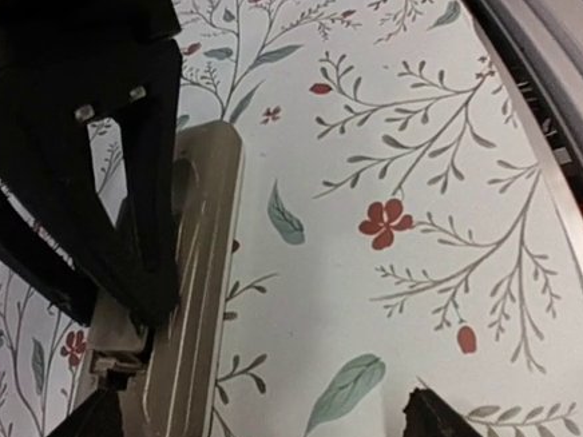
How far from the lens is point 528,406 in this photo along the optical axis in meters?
0.104

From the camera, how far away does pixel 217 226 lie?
16.2 centimetres

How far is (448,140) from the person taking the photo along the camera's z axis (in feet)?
0.528

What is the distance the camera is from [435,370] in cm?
12.0

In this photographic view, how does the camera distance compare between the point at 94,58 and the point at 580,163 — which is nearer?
the point at 94,58

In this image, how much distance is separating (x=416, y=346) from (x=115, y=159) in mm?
178

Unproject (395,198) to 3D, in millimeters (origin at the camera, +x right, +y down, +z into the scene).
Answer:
(36, -7, 156)

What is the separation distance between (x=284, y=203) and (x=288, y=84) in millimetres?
70

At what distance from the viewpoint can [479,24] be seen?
20.7 cm

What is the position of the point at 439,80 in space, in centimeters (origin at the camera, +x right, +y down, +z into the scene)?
(6.2, -5.7, 17.8)

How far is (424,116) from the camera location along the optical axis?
171 millimetres

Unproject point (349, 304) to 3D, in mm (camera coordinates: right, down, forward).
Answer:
(18, 27, 141)

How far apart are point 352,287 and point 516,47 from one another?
136mm

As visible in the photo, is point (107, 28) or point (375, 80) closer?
point (107, 28)

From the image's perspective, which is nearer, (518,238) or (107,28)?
(107,28)

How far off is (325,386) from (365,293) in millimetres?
32

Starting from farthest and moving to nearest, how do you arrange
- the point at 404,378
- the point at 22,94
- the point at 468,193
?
1. the point at 468,193
2. the point at 404,378
3. the point at 22,94

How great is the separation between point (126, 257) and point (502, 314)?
104mm

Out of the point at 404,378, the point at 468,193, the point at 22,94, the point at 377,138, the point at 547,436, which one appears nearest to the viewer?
the point at 22,94

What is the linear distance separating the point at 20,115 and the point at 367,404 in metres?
0.113

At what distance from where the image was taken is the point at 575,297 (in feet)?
0.376

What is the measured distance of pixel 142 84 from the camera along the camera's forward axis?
11.2 cm

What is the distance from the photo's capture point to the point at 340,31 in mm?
221
